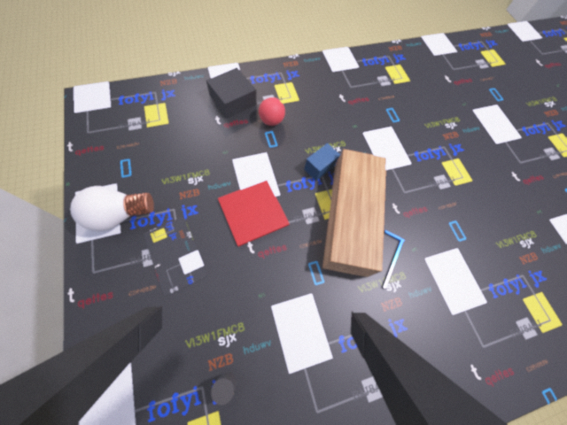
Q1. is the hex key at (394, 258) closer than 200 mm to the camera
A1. no

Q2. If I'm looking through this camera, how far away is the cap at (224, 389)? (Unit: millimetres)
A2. 253 mm

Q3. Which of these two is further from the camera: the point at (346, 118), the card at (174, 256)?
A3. the point at (346, 118)

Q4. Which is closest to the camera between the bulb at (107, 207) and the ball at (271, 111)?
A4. the bulb

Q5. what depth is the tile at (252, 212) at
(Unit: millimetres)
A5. 352 mm

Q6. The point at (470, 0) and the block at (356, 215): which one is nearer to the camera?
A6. the block at (356, 215)

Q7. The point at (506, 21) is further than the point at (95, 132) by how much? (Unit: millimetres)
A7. 1287 mm

